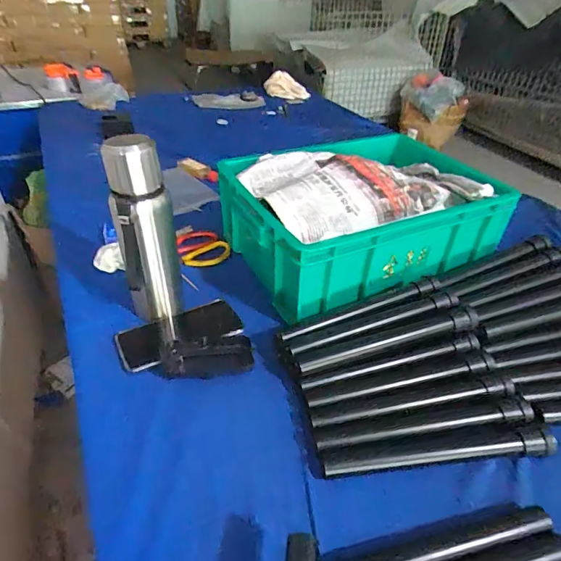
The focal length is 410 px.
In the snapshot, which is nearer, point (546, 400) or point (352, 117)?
point (546, 400)

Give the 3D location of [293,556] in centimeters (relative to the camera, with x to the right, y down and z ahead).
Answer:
(1.0, 21.1, 31.5)

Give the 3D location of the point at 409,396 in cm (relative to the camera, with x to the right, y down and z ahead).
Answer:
(15.2, 13.5, 48.1)

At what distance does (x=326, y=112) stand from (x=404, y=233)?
0.942 meters

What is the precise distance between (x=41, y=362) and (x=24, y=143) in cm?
75.5

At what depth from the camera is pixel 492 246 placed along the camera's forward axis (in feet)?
2.304

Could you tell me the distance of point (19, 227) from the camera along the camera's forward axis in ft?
4.152

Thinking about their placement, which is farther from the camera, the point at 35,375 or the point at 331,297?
the point at 35,375

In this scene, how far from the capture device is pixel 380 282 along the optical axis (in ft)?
2.006

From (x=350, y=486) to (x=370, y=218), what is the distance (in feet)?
1.150

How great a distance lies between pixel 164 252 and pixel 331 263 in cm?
22.6

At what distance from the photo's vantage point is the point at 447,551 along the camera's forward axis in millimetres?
356

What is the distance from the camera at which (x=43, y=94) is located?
1469 mm

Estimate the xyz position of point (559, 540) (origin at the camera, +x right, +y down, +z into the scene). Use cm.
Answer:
(24.6, 22.9, 36.2)

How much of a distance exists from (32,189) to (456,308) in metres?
1.136

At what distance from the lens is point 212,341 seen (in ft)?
1.796

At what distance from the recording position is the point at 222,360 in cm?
53.2

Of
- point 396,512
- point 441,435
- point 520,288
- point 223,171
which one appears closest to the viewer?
point 396,512

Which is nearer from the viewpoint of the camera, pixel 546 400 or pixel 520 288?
pixel 546 400

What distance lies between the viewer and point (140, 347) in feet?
1.788

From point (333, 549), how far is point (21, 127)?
1.570m

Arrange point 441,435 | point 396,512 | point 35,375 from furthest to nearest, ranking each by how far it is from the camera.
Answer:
point 35,375, point 441,435, point 396,512

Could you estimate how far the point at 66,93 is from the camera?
148.2 centimetres
